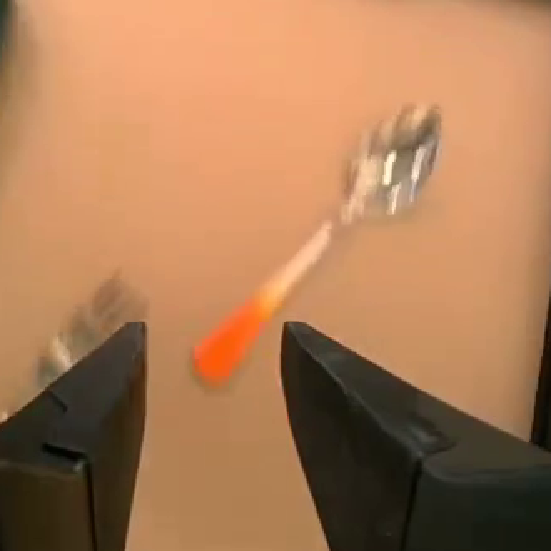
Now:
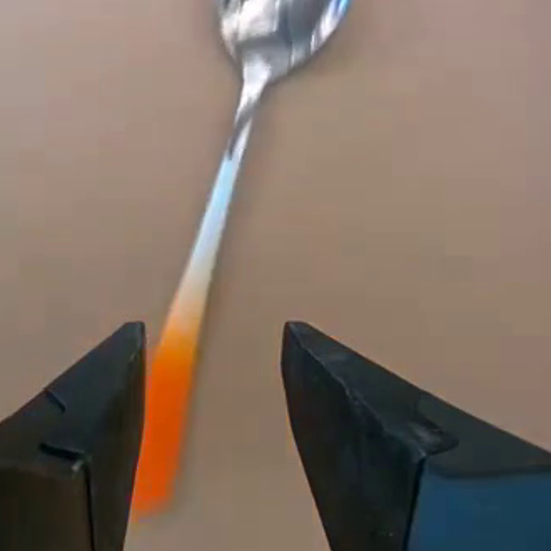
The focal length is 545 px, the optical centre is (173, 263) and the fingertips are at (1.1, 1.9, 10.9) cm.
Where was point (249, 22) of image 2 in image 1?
[366, 173]
